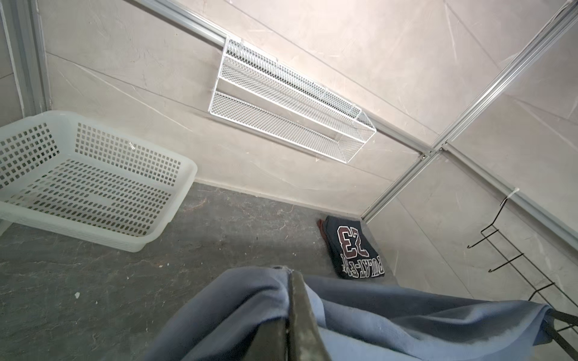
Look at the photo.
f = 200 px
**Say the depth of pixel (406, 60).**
59.5 cm

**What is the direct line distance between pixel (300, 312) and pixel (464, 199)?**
92.2 cm

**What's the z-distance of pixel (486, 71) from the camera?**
66.9 cm

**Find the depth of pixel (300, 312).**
6.9 cm

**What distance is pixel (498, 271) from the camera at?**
62.5 cm

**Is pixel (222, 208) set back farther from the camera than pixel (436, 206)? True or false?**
false

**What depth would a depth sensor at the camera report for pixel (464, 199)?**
73.5 cm

